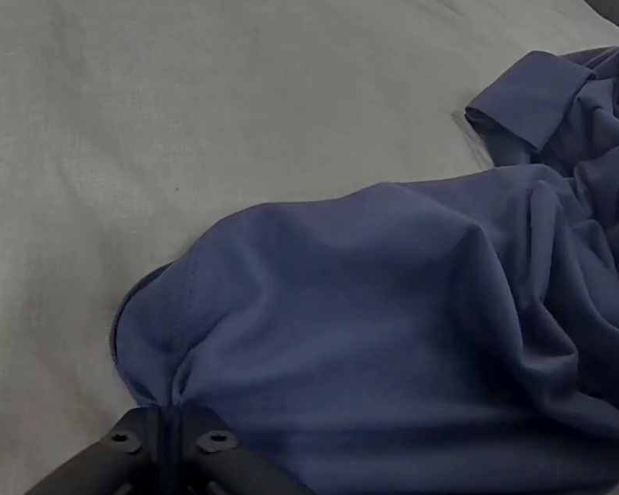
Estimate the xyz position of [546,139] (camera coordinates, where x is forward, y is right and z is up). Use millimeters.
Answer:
(260, 153, 62)

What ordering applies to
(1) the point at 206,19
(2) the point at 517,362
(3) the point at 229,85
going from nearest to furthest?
1. (2) the point at 517,362
2. (3) the point at 229,85
3. (1) the point at 206,19

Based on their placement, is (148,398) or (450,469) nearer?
(148,398)

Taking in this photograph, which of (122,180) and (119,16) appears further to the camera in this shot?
(119,16)

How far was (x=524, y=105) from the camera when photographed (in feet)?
0.854

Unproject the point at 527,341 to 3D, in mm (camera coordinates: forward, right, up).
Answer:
(163, 86, -36)

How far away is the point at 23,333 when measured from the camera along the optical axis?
109 mm

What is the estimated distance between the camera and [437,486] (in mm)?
133

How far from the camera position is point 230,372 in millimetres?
120

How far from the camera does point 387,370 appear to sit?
0.146 meters

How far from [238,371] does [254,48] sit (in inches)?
7.64

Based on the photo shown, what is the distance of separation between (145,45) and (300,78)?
0.286 feet

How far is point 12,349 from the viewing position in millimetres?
105

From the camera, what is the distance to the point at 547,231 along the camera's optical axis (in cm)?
17.3

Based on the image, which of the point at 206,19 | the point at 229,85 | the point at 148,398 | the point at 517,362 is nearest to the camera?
the point at 148,398

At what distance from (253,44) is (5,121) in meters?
0.153

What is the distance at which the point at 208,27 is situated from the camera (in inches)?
9.65

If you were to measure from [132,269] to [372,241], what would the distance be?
0.079m

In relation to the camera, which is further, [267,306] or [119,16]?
[119,16]

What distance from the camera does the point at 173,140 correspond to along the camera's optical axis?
17.5 cm

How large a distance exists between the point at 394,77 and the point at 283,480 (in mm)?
256

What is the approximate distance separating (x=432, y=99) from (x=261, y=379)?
0.219 meters

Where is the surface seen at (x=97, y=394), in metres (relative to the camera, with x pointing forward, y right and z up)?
(0.109, -0.055, -0.042)
